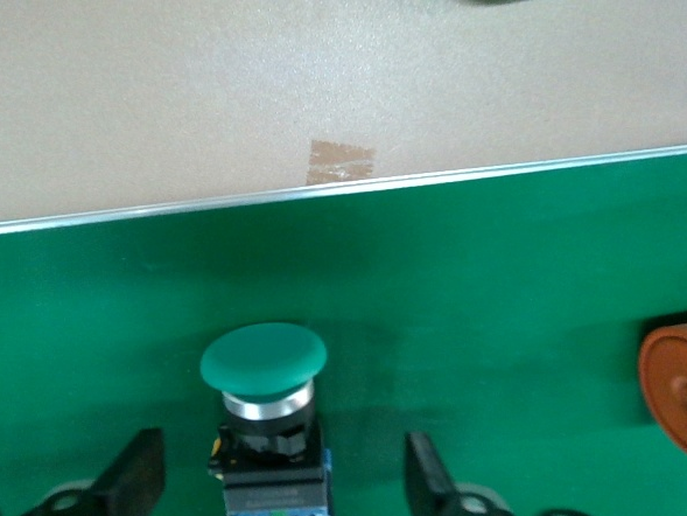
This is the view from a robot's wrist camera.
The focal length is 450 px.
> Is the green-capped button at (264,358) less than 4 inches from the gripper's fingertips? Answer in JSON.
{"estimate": true}
